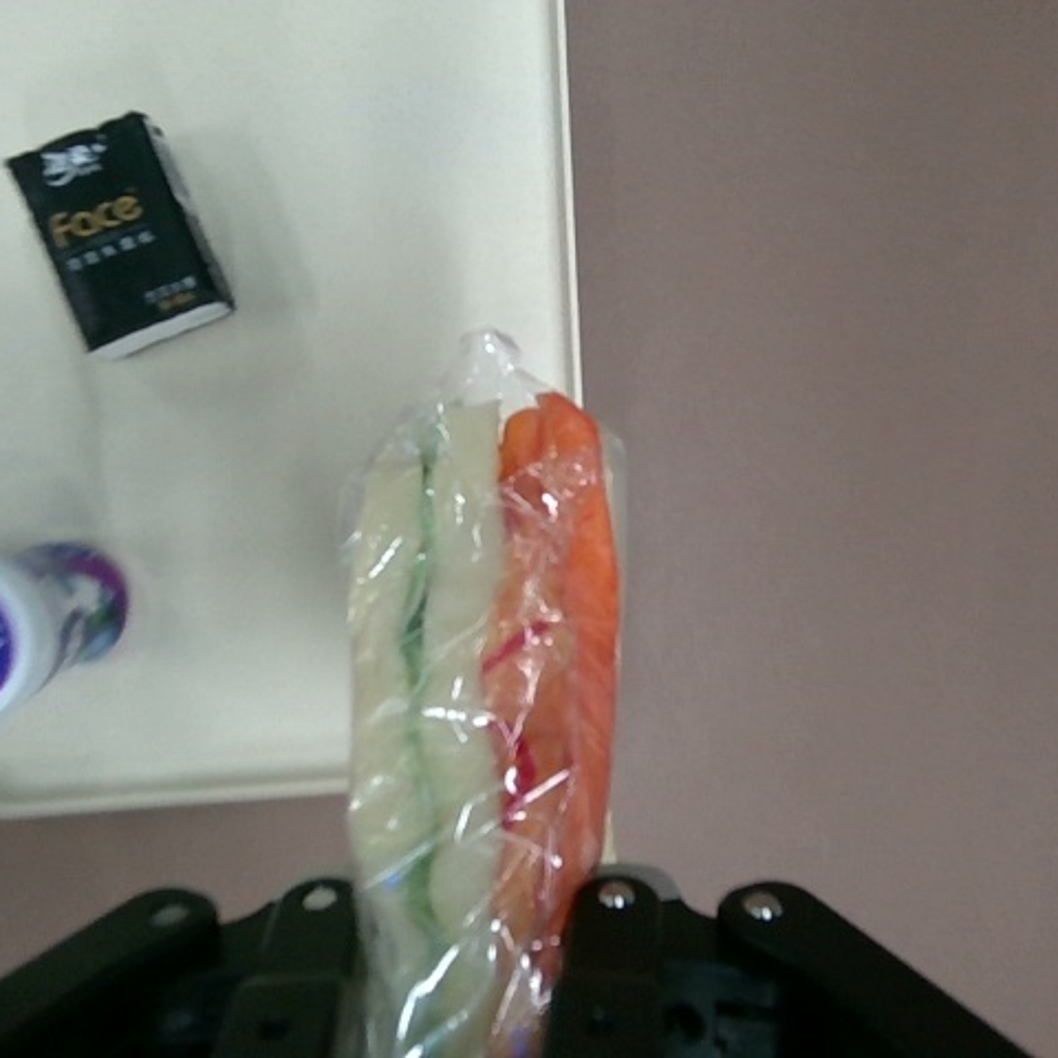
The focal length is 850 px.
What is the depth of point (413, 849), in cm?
11.5
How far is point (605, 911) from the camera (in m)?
0.106
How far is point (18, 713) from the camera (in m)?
0.338
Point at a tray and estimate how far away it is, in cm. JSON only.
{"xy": [344, 265], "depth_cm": 34.0}
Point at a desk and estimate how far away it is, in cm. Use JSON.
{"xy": [893, 441], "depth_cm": 37.0}
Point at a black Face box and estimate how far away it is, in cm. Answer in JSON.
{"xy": [117, 234], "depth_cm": 29.7}
